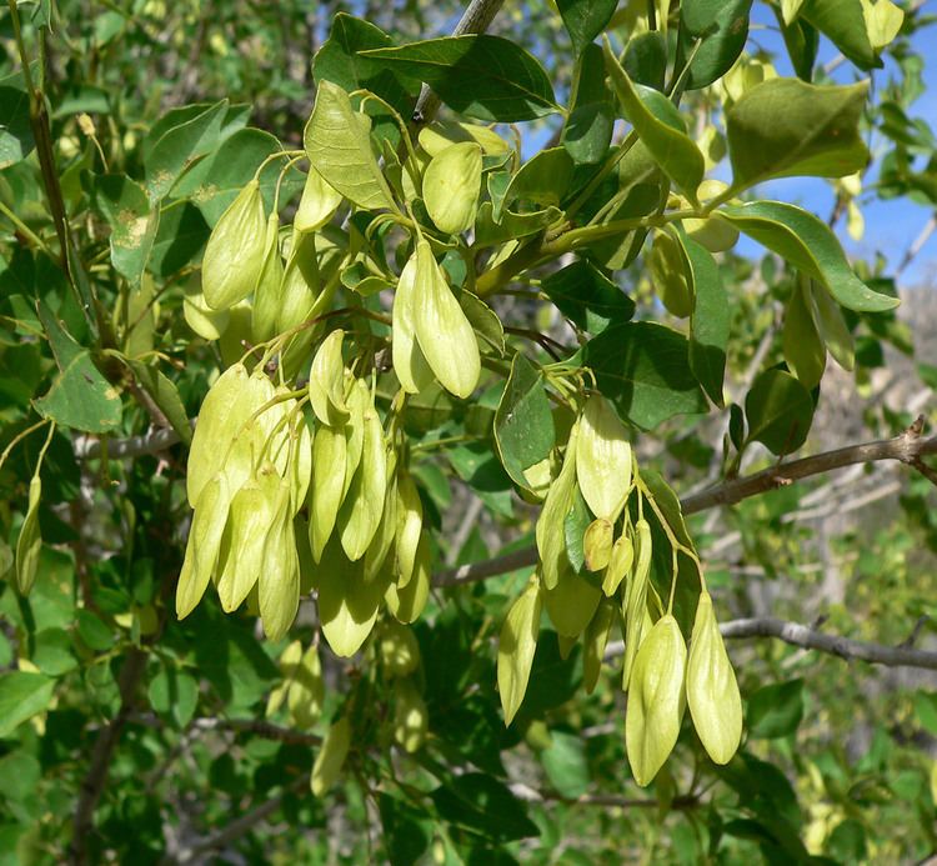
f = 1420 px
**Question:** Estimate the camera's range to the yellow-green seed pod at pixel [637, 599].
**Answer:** The yellow-green seed pod at pixel [637, 599] is at a depth of 174 millimetres.

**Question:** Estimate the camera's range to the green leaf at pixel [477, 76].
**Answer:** The green leaf at pixel [477, 76] is at a depth of 182 millimetres.

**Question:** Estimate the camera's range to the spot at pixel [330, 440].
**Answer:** The spot at pixel [330, 440] is at a depth of 171 millimetres.

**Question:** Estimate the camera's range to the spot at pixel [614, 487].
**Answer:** The spot at pixel [614, 487] is at a depth of 173 millimetres.

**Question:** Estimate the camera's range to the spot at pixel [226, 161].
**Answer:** The spot at pixel [226, 161] is at a depth of 223 millimetres.

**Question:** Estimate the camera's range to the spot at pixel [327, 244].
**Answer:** The spot at pixel [327, 244] is at a depth of 196 millimetres.

